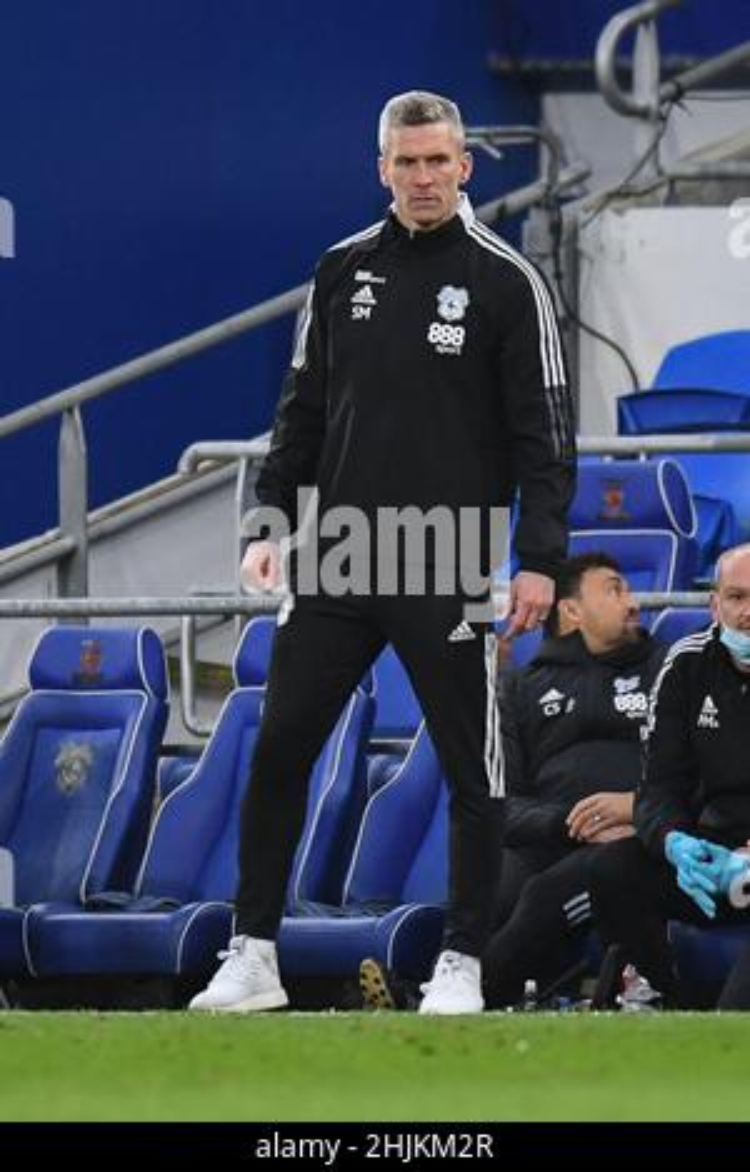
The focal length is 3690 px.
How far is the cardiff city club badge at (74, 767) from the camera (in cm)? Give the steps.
Endpoints: (83, 740), (64, 794)
Real size ≈ 17.4 cm
Size in the image = √((83 - 64)² + (794 - 740)²) = 57 px
Distance = focal length · real size / size in the image = 3690 · 17.4 / 57 = 1126.4 cm
